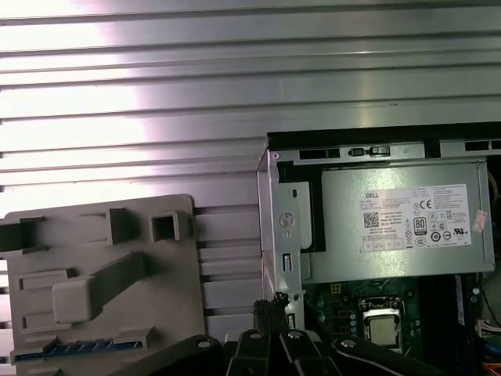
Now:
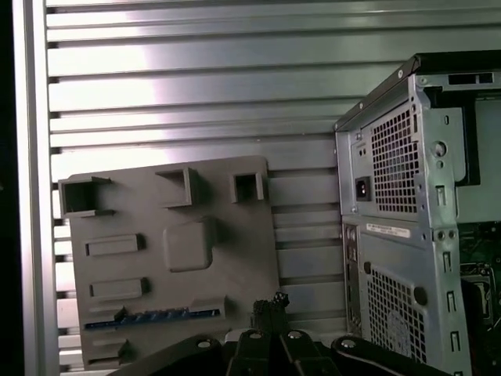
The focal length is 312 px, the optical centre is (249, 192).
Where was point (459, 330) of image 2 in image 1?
out of view
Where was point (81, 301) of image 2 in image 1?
[15, 332]
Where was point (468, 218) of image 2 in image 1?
[318, 279]
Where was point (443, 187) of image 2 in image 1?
[289, 255]
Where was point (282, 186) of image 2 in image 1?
[208, 223]
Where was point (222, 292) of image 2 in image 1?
[151, 323]
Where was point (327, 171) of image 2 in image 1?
[252, 207]
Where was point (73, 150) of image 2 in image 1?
[15, 187]
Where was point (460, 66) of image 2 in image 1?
[309, 144]
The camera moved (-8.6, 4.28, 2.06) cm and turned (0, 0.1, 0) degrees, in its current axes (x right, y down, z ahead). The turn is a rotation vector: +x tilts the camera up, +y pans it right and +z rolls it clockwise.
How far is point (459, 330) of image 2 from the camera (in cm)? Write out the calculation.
Match in image 1: out of view, so can't triangulate
Depth by eye ≈ 17.2 cm
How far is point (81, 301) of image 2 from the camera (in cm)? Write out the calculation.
Match in image 1: (15, 332)
Lens distortion: small
Without the rotation = (15, 332) rotated by (0, -0.1, 0) degrees = (14, 332)
Parallax in x = 14 - 81 = -67 px
Pixels from centre = 14 - 249 = -235 px
Depth = (focal length × move right - pixels from centre × move ahead) / parallax = (312 × (-8.6) - (-235) × 2.06) / (-67) = (-2683.2 - (-484.1)) / (-67) = -2199.1 / (-67) = 32.8 cm
